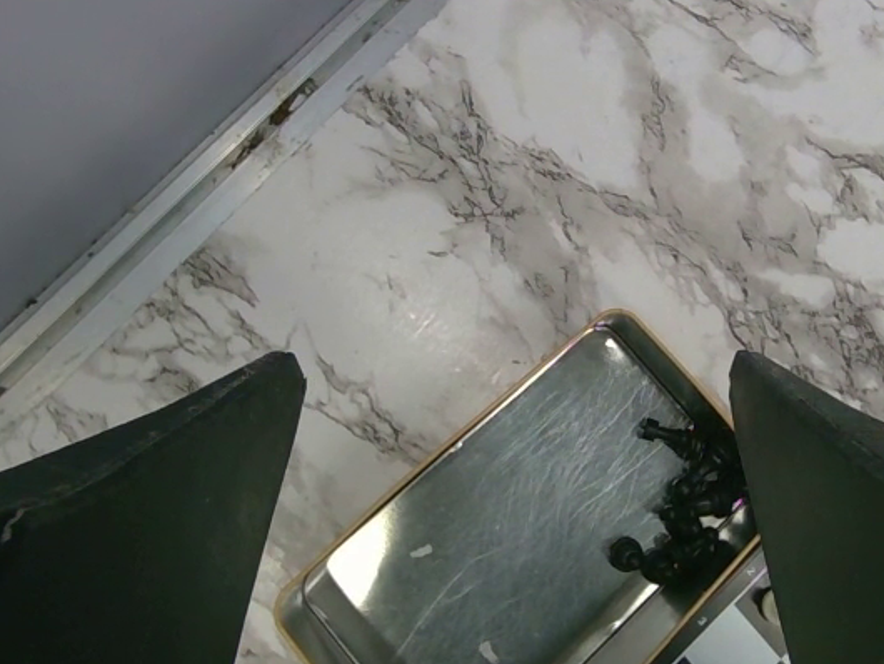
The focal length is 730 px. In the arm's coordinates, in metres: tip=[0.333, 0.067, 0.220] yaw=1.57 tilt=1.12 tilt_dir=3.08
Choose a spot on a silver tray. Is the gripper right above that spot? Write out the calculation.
Silver tray: pixel (466, 581)
Going straight down, the gripper lands at: (478, 419)
Error right in the image ≈ -0.004 m
Error up in the image ≈ -0.072 m
Image right, in the arm's axes = (cos(yaw), sin(yaw)) = (cos(1.57), sin(1.57)) = (0.001, 1.000)
Image up, in the arm's axes = (-sin(yaw), cos(yaw)) = (-1.000, 0.001)
Move = error right · image right + error up · image up = -0.004 · (0.001, 1.000) + (-0.072) · (-1.000, 0.001) = (0.072, -0.004) m
Goal = tip + move = (0.333, 0.067) + (0.072, -0.004) = (0.405, 0.063) m
Length of the move = √(0.072² + (-0.004)²) = 0.072 m
Lined up (within 0.02 m)? 0.072 ≥ 0.02, so no
